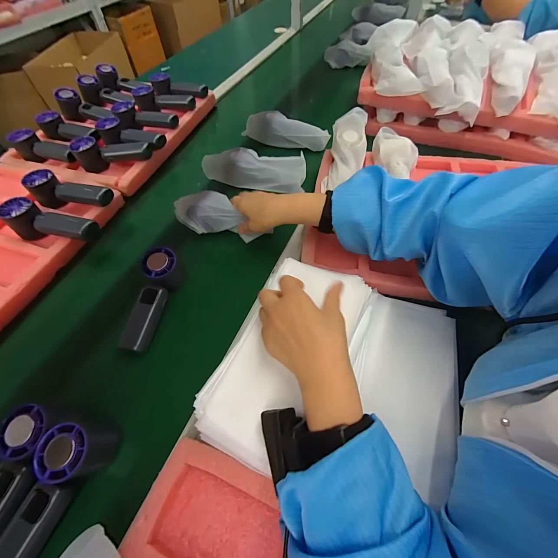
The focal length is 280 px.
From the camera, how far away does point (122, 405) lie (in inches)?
13.82

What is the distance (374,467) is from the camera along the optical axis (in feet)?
0.710

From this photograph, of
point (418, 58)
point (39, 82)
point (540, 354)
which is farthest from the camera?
point (39, 82)

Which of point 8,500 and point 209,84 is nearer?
point 8,500

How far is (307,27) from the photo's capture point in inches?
43.15

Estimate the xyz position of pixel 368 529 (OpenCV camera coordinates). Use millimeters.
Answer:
(62, 175, 199)

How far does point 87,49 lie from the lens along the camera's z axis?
1.717 metres

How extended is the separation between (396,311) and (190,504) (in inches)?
13.21

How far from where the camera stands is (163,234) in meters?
0.509

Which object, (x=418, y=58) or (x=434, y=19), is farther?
(x=434, y=19)

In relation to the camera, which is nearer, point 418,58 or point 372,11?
point 418,58

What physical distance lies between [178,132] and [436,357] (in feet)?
2.278

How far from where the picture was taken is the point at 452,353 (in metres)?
0.370

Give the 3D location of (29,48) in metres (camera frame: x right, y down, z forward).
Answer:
(-1.378, -1.270, 1.566)

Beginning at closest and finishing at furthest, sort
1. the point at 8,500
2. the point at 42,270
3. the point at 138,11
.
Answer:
the point at 8,500 → the point at 42,270 → the point at 138,11

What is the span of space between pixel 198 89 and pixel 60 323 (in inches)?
25.35

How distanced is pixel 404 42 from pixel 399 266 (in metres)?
0.577

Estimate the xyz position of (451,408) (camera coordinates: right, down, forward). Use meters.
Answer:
(0.204, 0.152, 0.334)

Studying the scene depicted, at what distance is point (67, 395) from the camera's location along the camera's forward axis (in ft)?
1.290

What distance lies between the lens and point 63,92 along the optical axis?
0.658 metres

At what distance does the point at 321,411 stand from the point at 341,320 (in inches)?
3.70

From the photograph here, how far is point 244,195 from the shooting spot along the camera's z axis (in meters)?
0.481

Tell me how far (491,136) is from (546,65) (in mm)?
149
